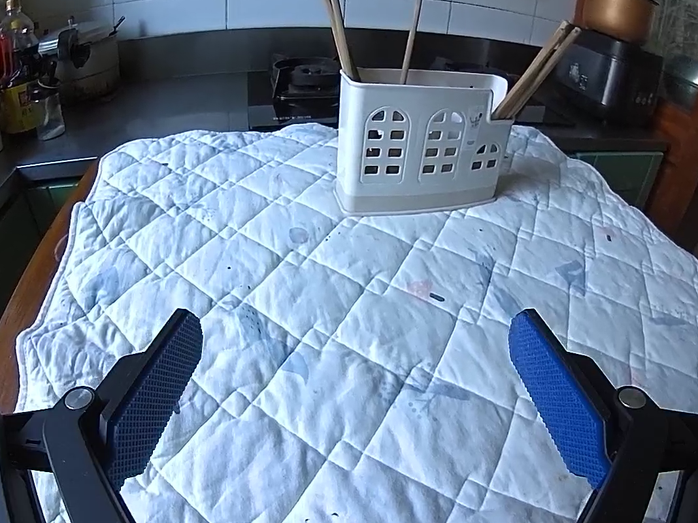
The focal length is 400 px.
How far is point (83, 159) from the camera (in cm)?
55.6
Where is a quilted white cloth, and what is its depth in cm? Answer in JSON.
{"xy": [351, 367], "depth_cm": 26.0}
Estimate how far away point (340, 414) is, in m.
0.228
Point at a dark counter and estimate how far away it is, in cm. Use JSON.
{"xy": [142, 106], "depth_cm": 76.5}
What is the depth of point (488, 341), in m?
0.284
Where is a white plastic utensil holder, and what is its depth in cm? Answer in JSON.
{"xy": [420, 145], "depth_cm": 39.8}
